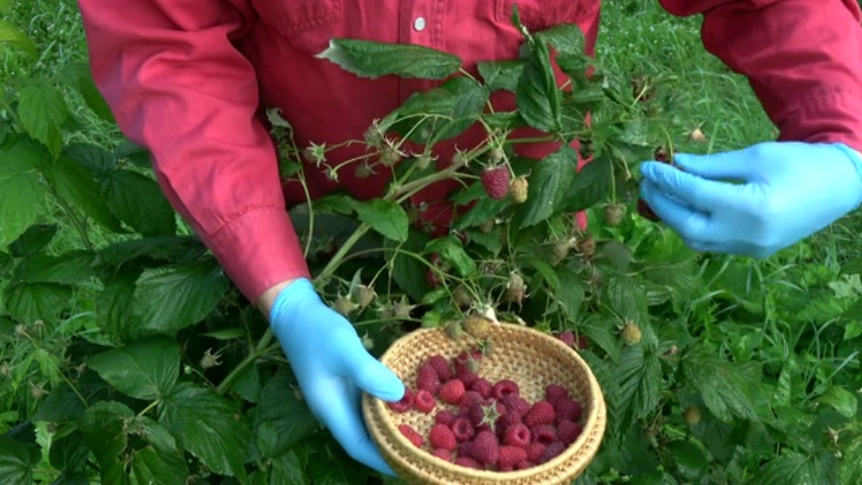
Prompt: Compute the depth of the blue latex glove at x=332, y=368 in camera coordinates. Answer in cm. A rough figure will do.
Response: About 138 centimeters from the camera.

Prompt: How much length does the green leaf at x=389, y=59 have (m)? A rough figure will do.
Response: Looks like 0.12 meters.

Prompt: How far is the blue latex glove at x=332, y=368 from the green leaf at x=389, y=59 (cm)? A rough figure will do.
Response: Just about 27 centimeters.

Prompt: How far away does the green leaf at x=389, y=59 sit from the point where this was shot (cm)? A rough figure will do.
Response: 137 centimeters.

